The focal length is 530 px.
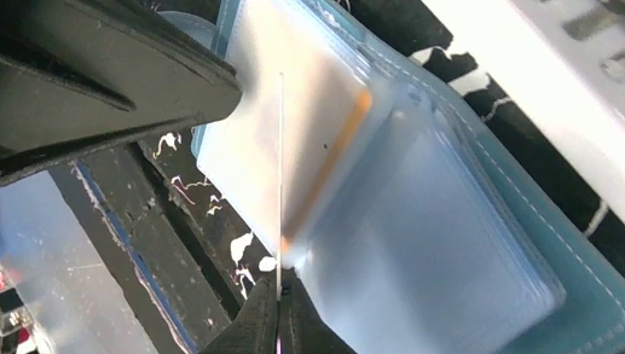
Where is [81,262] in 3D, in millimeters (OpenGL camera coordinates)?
(-193, -72, -423)

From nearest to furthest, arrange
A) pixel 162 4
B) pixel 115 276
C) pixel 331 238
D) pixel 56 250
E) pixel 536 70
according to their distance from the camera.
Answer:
1. pixel 536 70
2. pixel 331 238
3. pixel 162 4
4. pixel 115 276
5. pixel 56 250

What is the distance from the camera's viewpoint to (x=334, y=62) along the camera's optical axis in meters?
0.152

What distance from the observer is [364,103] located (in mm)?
148

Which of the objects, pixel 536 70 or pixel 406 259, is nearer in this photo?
pixel 536 70

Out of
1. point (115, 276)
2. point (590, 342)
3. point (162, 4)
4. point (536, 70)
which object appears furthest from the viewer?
point (115, 276)

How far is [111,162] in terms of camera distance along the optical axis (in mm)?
323

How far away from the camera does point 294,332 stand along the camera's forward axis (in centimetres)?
9.8

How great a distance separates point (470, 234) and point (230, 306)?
186 mm

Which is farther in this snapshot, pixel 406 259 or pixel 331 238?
pixel 331 238

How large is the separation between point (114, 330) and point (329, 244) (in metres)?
0.332

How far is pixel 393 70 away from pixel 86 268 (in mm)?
364

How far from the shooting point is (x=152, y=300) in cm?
34.0

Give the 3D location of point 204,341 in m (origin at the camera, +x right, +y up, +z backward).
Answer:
(-0.067, -0.102, -0.317)

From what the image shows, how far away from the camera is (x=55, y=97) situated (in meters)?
0.144

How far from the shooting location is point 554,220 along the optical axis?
0.119 meters

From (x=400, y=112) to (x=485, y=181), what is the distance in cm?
2.9

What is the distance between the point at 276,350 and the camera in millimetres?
91

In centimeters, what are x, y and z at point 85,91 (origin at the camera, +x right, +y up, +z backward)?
(-6.4, 2.4, -14.6)

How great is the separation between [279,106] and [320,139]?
0.020 metres

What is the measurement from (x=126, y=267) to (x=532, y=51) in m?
0.323

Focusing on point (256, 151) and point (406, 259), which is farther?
point (256, 151)

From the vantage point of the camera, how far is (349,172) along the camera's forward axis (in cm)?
15.7
